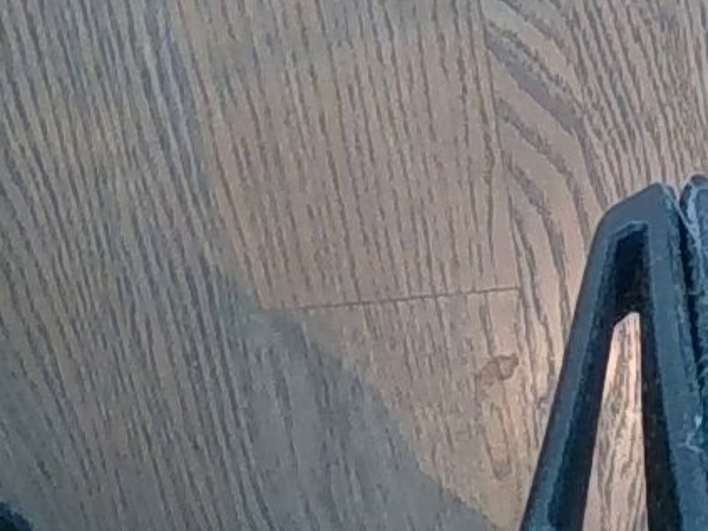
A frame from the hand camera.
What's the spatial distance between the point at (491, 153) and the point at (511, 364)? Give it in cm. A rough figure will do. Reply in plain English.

Taking depth into account, the point at (491, 153) and the point at (511, 364) are 10 centimeters apart.

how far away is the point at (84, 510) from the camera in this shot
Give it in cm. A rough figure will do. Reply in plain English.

Measured from the camera, the point at (84, 510) is 56 centimeters away.

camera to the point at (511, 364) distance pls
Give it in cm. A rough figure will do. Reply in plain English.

The point at (511, 364) is at a depth of 48 centimeters.

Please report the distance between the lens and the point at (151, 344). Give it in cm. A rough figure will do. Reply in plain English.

The point at (151, 344) appears at a camera distance of 52 centimeters.

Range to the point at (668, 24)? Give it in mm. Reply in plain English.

The point at (668, 24) has a depth from the camera of 407 millimeters.

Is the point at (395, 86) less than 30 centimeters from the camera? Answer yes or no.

no

